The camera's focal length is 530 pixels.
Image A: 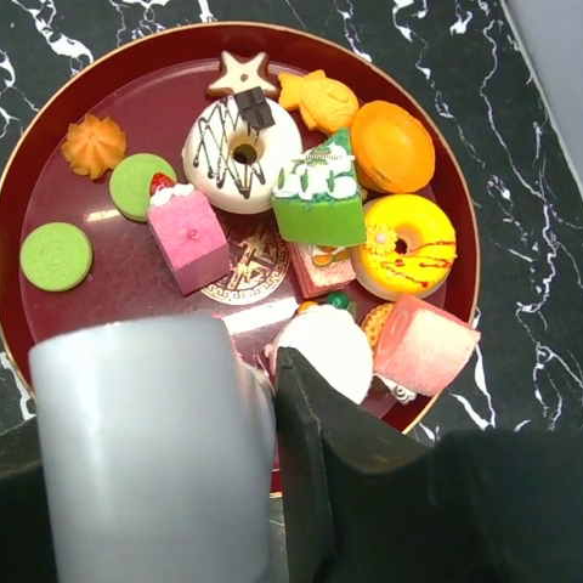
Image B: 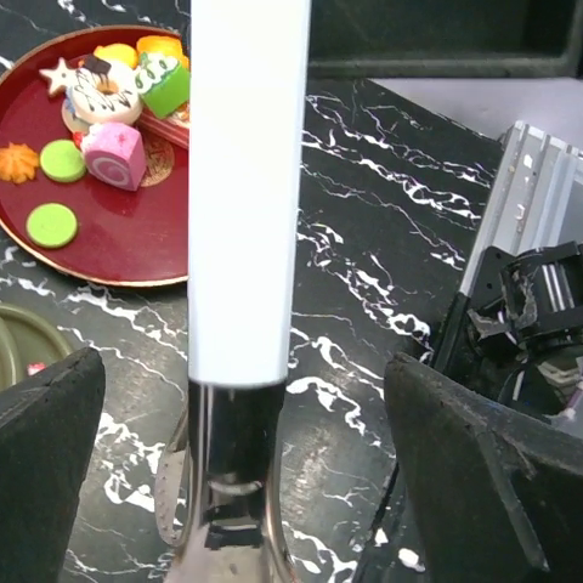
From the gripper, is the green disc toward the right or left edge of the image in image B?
left
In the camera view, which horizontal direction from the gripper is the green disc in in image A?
left
